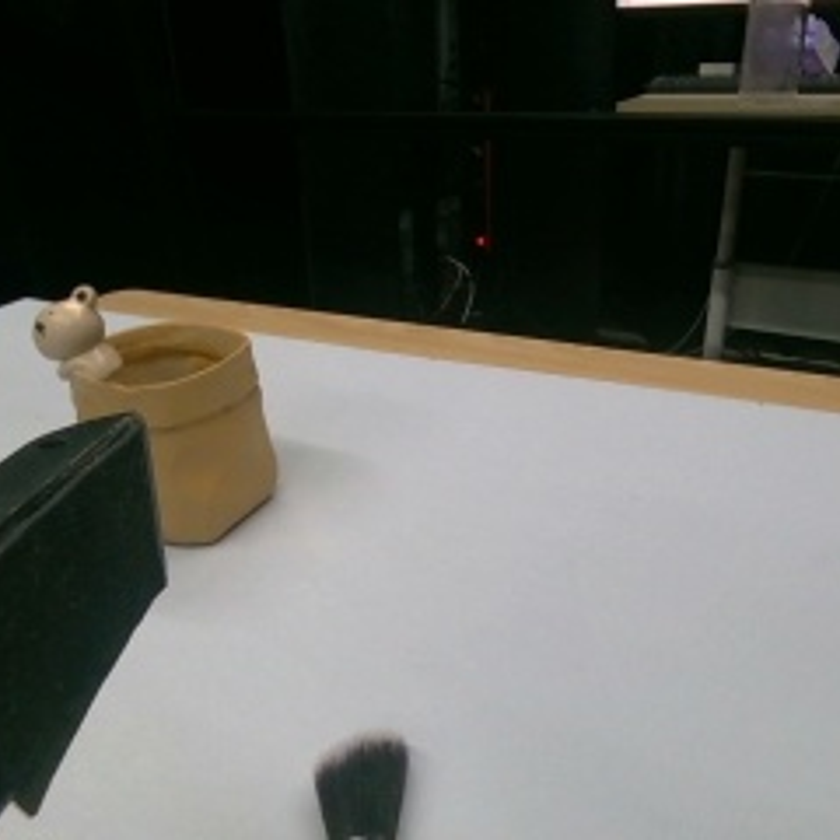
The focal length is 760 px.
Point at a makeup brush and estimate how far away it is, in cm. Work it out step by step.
Pixel: (362, 768)
Opposite edges: (316, 785), (404, 785)
Span in pixels = 404 - 316 = 88 px
Actual span ≈ 2.5 cm
Depth = focal length · actual span / span in pixels = 760 · 2.5 / 88 = 21.6 cm
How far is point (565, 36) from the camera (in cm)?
148.2
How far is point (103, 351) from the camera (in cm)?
30.9
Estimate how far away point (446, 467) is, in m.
0.375
